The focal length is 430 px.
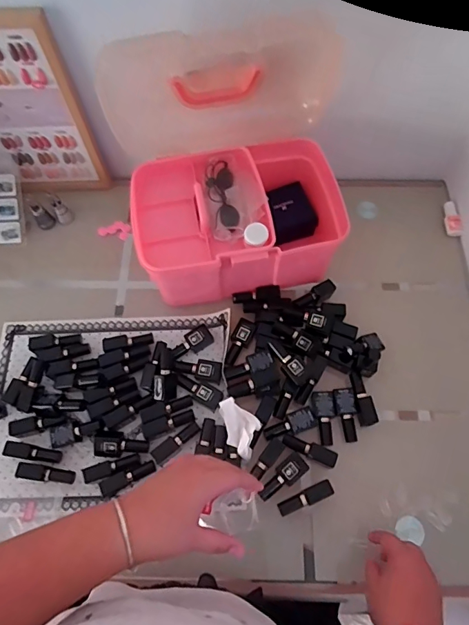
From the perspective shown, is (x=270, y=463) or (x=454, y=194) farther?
(x=454, y=194)

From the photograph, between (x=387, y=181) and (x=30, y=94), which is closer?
(x=30, y=94)

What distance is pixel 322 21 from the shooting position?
561 mm

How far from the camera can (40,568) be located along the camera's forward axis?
0.351m

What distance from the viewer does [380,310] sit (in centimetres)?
84.5

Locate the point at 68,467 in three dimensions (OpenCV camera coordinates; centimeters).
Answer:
(-24.2, 22.5, 63.3)

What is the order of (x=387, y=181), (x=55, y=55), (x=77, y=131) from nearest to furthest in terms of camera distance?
(x=55, y=55), (x=77, y=131), (x=387, y=181)

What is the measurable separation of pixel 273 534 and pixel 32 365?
431 millimetres

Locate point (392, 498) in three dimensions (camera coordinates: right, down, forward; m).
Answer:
(0.221, 0.261, 0.610)

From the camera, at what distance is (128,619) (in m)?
0.345

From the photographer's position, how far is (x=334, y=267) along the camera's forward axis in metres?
0.872

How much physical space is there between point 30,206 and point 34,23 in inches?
11.92

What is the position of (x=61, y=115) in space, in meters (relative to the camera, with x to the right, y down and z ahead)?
(-0.272, -0.310, 0.685)

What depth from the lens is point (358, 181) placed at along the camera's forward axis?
2.684 ft

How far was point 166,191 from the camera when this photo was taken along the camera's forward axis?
690 millimetres

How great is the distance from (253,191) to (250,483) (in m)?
0.410

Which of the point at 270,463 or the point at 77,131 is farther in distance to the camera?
the point at 77,131

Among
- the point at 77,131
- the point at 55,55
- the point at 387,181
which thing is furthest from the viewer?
the point at 387,181

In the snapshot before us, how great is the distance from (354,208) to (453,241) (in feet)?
0.604

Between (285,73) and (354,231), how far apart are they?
13.21 inches

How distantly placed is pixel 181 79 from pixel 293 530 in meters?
0.638

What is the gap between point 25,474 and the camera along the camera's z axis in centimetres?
60.9

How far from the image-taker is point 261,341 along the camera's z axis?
2.226 ft
